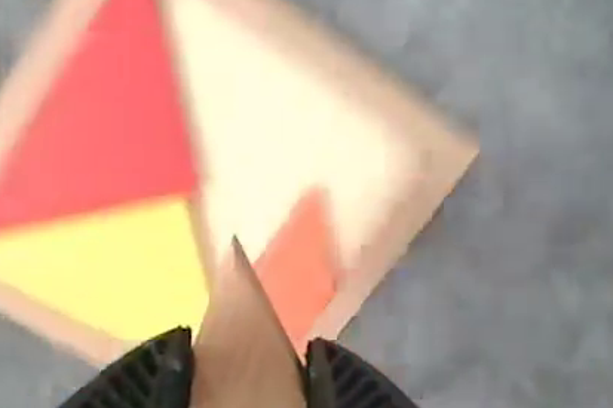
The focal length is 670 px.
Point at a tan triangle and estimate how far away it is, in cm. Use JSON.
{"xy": [238, 291], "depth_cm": 12.1}
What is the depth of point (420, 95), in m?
0.199
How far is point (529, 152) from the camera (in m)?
0.207
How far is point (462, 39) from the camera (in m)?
0.196
